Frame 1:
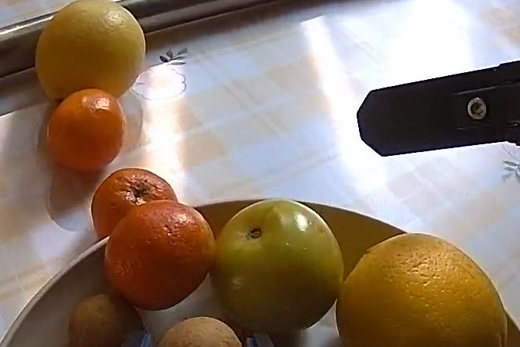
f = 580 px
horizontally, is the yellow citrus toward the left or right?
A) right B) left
A)
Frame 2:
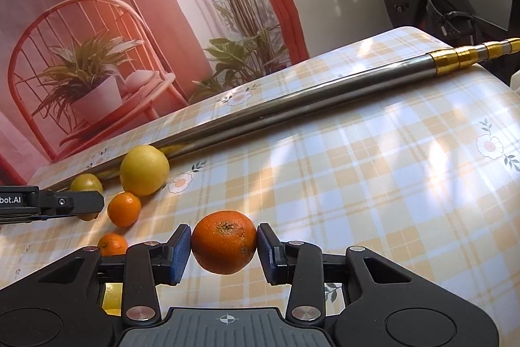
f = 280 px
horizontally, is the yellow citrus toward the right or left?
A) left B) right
A)
